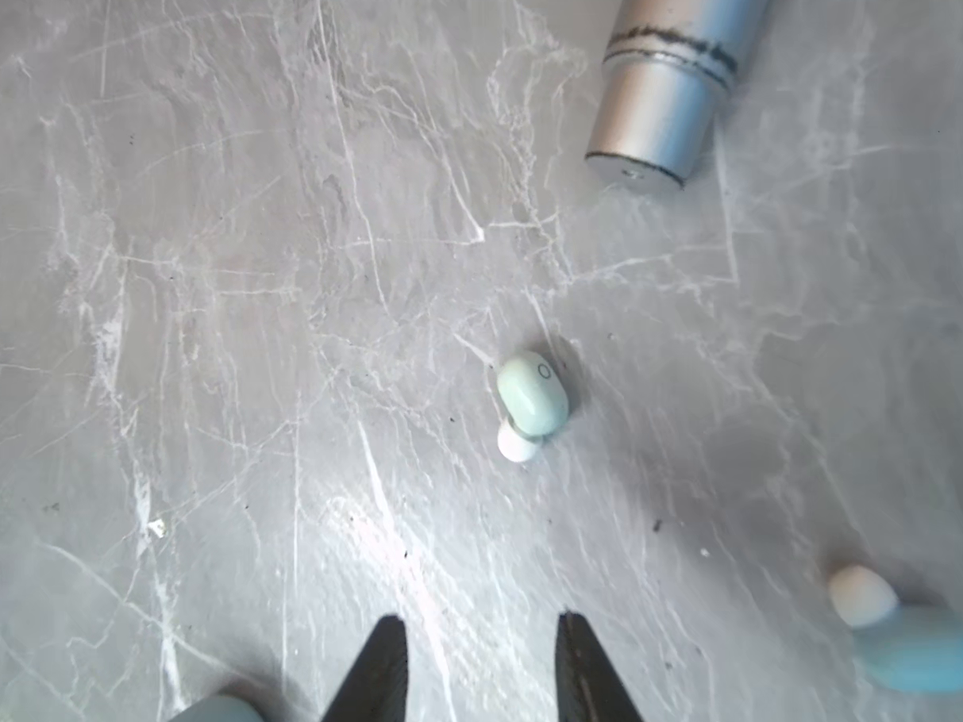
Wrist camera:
After mirroring the image left-to-right, would the mint earbud seen at [531, 399] sit to the left or right of the silver microphone?
=> Right.
If a tracker's offset is estimated x minus true x (rightward positive), and it put the estimate on the pale blue earbud seen at [914, 645] when the truth was the silver microphone, is the offset positive or negative?
=> Positive.
If someone named the wrong side of the pale blue earbud seen at [914, 645] for the mint earbud seen at [531, 399] from the camera's view, which side would the error say: left or right?
=> Right.
If you crop this photo a little at a time from the bottom edge, which of the mint earbud seen at [531, 399] or the silver microphone gets cut off first?
=> The mint earbud.
